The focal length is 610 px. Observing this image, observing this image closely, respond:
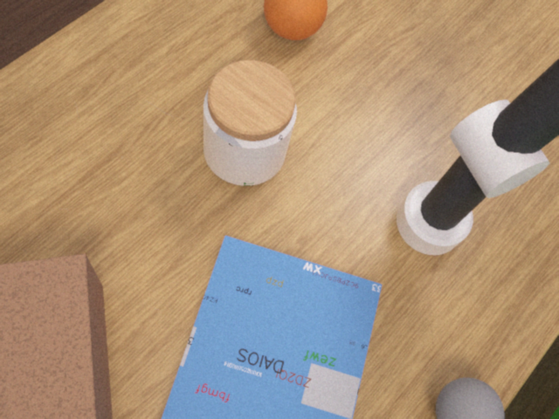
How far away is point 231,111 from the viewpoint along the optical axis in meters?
0.526

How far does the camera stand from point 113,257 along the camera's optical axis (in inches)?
22.39

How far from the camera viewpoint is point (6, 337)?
0.439 m

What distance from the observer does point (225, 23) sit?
0.692 metres

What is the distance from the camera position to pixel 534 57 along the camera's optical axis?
727mm

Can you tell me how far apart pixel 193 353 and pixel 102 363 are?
79mm

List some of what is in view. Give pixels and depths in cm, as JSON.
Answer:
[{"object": "jar", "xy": [248, 121], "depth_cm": 52.4}]

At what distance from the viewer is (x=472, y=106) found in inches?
27.07

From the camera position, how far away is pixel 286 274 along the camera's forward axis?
572 millimetres

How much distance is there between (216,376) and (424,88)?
1.292 ft

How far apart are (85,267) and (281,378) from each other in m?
0.196

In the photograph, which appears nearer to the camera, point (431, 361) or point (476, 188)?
point (476, 188)

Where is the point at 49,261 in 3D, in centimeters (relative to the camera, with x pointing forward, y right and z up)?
(46.5, -17.7, -4.0)

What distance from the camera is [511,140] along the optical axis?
44.1 cm

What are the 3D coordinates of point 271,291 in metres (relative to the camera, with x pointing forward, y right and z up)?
(0.564, -0.008, -0.077)

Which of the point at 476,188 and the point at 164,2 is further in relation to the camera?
the point at 164,2

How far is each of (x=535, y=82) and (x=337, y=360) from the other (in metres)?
0.287

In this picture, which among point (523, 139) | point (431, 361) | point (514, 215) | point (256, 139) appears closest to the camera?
point (523, 139)
